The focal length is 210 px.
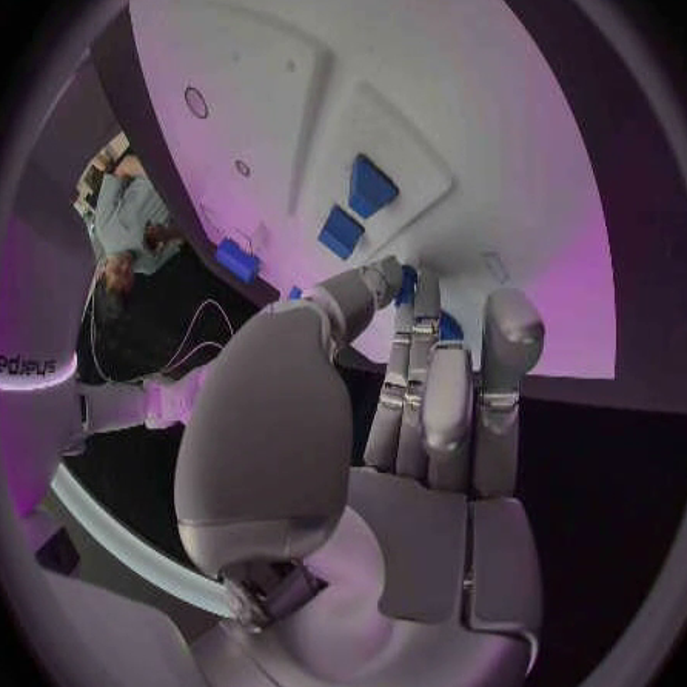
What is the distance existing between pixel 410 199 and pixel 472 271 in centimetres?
5.6

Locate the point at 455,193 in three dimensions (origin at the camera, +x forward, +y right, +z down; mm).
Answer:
(79, 51, -57)

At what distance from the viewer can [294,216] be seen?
155 mm

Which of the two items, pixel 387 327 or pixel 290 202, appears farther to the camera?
pixel 387 327

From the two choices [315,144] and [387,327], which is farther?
[387,327]

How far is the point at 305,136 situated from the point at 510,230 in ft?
0.360

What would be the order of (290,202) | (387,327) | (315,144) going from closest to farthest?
(315,144)
(290,202)
(387,327)

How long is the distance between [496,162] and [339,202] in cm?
8.4

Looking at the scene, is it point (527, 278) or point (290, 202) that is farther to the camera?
point (290, 202)

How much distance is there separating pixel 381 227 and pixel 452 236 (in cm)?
4.0

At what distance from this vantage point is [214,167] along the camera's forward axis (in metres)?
0.133

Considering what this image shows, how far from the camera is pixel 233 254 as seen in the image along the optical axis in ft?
0.853

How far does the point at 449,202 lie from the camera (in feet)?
0.279

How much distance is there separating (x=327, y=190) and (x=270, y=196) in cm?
5.8

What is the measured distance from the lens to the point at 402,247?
128 mm

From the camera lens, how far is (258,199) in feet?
0.492

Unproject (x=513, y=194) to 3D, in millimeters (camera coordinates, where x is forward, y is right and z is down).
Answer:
(61, 71, -52)

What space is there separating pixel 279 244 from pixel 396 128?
172 millimetres

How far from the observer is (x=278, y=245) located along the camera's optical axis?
0.702 feet

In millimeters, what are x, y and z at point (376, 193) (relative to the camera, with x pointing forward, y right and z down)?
(83, 14, -54)

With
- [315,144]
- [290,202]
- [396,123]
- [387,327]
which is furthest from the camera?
[387,327]

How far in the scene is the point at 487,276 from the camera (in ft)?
0.343

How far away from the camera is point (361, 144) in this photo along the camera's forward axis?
0.249ft
